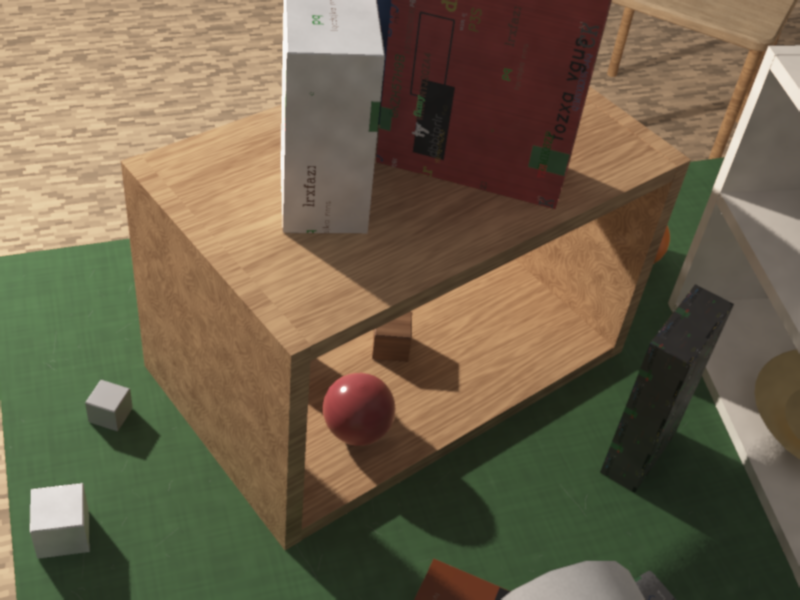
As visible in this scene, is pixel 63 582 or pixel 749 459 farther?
pixel 749 459

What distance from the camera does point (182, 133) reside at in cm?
269.7

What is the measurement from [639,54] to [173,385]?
2.46 metres

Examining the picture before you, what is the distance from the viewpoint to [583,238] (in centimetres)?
108.9

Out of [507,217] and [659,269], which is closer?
[507,217]

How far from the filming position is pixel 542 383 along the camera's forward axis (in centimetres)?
107.4

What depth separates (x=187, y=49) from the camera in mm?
2955

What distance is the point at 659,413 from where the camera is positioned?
93.2cm

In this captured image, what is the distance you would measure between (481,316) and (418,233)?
29.5 centimetres

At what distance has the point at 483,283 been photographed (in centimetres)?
116.6

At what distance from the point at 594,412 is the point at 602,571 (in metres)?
0.69

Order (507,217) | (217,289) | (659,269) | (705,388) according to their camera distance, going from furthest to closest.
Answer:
(659,269), (705,388), (507,217), (217,289)

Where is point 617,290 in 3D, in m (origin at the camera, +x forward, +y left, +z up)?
(1.078, -0.218, 0.010)

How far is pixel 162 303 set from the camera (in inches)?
37.01

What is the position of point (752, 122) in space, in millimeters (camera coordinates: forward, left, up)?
(1004, -329, 166)

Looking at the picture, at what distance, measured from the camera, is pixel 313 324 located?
77.5cm

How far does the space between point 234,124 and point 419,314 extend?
30.4cm
